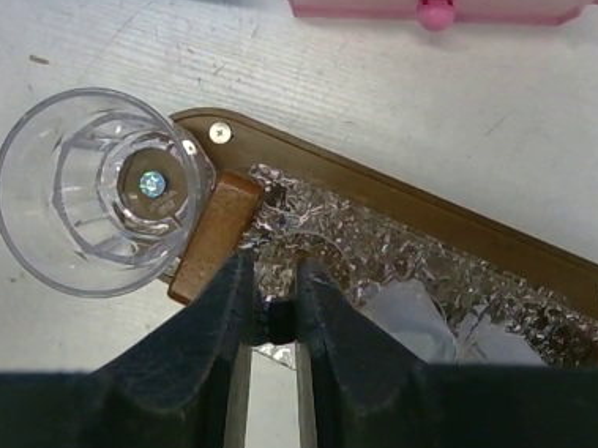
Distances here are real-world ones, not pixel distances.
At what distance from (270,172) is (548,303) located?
0.129 meters

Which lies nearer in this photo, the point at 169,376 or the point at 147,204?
the point at 169,376

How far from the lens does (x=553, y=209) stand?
350mm

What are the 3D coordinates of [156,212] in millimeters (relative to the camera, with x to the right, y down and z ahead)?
(-75, -6, 327)

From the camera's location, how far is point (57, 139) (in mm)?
267

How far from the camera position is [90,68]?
35.4 cm

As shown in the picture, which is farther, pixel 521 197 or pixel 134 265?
pixel 521 197

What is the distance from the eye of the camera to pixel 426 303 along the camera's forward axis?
0.844 feet

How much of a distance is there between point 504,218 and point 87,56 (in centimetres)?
25.6

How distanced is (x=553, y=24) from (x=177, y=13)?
0.688 ft

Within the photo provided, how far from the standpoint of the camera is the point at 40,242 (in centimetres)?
26.2

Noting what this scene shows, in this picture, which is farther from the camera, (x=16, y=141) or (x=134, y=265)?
(x=134, y=265)

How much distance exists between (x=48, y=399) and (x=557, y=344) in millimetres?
266

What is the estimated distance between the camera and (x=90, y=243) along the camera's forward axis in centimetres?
29.0

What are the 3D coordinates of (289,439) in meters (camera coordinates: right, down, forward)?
(-0.006, 0.127, 0.373)

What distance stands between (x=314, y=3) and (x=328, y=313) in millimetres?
245

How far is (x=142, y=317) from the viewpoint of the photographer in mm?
369

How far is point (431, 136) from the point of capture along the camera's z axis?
1.144 feet

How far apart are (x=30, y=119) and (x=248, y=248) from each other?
4.00 inches

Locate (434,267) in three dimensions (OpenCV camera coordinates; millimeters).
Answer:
(57, 18, 265)

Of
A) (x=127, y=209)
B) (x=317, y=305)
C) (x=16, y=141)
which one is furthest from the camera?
(x=127, y=209)

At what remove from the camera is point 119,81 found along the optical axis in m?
0.354

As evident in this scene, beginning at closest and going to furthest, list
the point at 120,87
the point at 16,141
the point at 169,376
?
the point at 169,376
the point at 16,141
the point at 120,87
